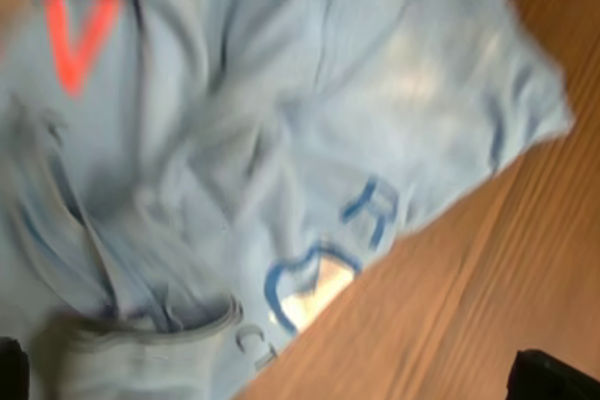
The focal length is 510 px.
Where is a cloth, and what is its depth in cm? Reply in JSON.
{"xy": [128, 210], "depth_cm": 22.6}
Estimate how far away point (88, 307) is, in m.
0.23
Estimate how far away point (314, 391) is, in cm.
29.3
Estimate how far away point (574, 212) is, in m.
0.36
